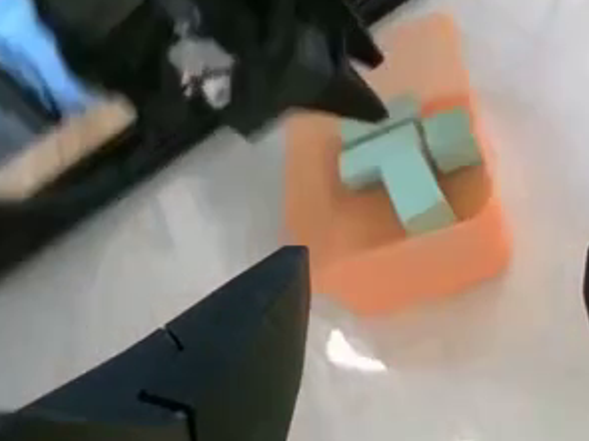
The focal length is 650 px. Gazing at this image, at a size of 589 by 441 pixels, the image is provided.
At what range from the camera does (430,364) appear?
368mm

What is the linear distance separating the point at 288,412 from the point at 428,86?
416mm

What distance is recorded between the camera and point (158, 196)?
60.5 cm

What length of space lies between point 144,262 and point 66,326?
78mm

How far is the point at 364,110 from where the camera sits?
1.174ft

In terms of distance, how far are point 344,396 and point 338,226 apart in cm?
11.5

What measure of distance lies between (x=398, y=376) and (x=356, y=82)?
167 millimetres

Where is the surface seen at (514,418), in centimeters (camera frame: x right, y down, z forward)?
(11.2, 10.1, 32.6)

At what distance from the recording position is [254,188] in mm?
540

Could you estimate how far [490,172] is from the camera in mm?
416

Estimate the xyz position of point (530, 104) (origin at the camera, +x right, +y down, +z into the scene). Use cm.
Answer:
(16.5, -8.1, 43.6)

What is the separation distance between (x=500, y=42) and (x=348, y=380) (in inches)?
11.14

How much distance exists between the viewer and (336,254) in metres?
0.435

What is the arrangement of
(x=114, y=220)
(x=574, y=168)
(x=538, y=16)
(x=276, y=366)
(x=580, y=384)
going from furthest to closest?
(x=114, y=220) → (x=538, y=16) → (x=574, y=168) → (x=580, y=384) → (x=276, y=366)

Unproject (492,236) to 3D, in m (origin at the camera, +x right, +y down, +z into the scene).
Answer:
(0.107, 0.009, 0.344)

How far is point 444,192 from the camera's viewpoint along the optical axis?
427 millimetres

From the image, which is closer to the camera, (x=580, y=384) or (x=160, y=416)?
(x=160, y=416)

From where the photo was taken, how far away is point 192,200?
574 millimetres

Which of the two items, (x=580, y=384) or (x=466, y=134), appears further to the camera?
(x=466, y=134)

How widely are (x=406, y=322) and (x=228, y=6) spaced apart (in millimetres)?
210

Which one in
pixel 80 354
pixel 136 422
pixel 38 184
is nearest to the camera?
pixel 136 422

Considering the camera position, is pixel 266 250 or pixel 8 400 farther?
pixel 8 400

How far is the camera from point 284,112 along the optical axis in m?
0.305
